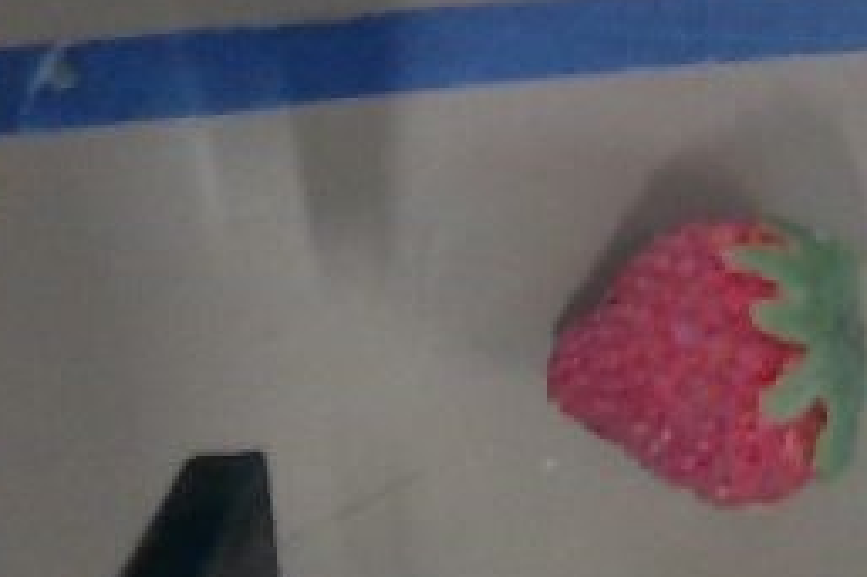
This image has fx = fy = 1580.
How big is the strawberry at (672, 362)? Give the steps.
True size ≈ 3.5 cm
Opposite edges: (551, 362), (861, 362)
Apparent size = 861 − 551 = 310 px
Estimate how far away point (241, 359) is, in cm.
17.7
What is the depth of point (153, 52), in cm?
15.7
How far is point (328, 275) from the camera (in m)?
0.174
